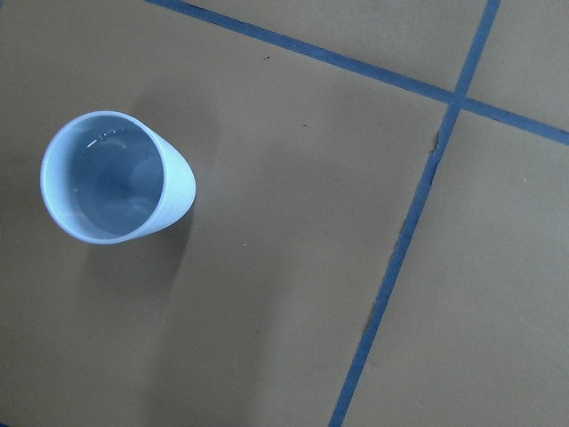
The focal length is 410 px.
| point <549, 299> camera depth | 12.9 inches. |
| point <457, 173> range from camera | 13.1 inches. |
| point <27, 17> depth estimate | 13.9 inches. |
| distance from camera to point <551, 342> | 12.9 inches. |
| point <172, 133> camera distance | 13.6 inches. |
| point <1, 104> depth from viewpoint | 14.0 inches. |
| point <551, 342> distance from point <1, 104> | 19.7 inches. |
